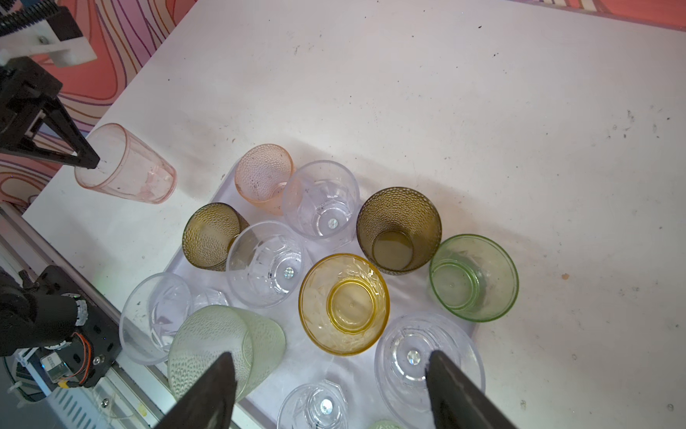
The depth of the spot at (395, 78) is 42.8 centimetres.
The additional distance from the camera to the spot at (463, 148), beyond the spot at (329, 422), is 9.1 centimetres.
The spot at (17, 220) lies at a distance from the spot at (329, 422) of about 63.0 centimetres.
From the lens, the spot at (575, 166) is about 34.6 centimetres away.
In camera coordinates, the spot at (17, 220) has a depth of 43.4 centimetres.
